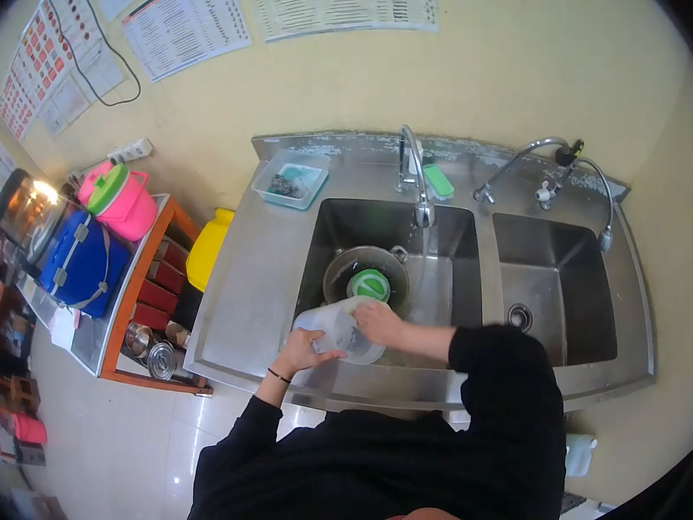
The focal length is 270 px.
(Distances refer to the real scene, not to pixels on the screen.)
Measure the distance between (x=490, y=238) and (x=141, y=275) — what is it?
1176 mm

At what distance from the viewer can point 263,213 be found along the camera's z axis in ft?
2.55

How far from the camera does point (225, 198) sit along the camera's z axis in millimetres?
1172

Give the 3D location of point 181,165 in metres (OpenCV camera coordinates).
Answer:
(-0.715, -0.411, 0.950)

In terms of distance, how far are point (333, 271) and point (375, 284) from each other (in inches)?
6.03

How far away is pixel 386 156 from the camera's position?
0.79 m

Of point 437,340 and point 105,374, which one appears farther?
point 105,374

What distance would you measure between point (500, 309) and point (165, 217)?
1.21 m

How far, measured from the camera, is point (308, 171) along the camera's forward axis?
83.9 centimetres

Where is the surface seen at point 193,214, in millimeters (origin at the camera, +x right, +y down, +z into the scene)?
(-846, -255, 1302)

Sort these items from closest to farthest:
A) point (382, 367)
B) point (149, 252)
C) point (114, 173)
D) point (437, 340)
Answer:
1. point (437, 340)
2. point (382, 367)
3. point (114, 173)
4. point (149, 252)

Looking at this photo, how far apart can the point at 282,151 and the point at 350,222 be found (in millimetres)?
341

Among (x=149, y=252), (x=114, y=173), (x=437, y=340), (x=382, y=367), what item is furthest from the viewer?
(x=149, y=252)

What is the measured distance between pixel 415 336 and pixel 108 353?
1.02m

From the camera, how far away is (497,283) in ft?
1.96

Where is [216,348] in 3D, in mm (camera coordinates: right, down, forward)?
(-318, 221, 581)

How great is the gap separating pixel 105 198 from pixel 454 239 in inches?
48.54

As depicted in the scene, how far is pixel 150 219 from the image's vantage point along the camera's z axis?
82.5cm

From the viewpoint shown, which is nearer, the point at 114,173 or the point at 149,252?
the point at 114,173

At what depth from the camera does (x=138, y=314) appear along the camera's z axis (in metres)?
1.16

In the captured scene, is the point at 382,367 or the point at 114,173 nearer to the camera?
the point at 382,367

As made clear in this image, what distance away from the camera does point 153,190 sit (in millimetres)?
1137

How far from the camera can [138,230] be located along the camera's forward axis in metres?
0.76
